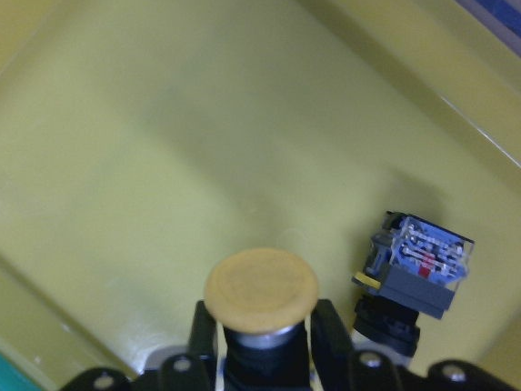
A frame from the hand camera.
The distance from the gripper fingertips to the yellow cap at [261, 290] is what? The fingertips are 2.8 cm from the yellow cap at [261, 290].
